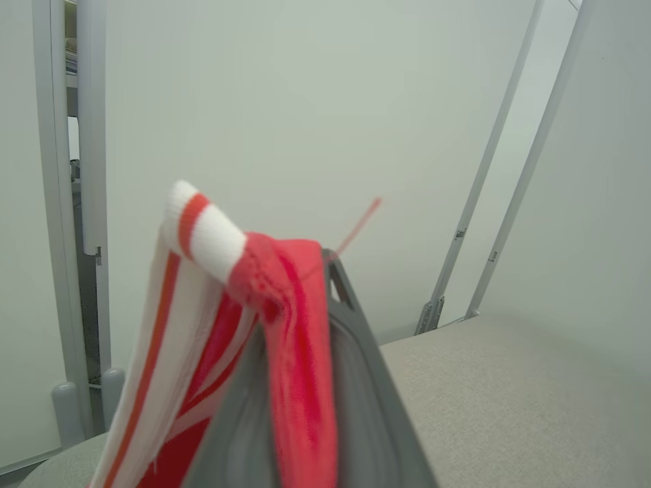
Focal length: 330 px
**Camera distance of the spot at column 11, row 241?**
Roughly 450 mm from the viewpoint.

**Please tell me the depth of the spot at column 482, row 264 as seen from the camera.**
1117 mm from the camera.

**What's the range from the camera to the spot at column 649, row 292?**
About 757 mm.

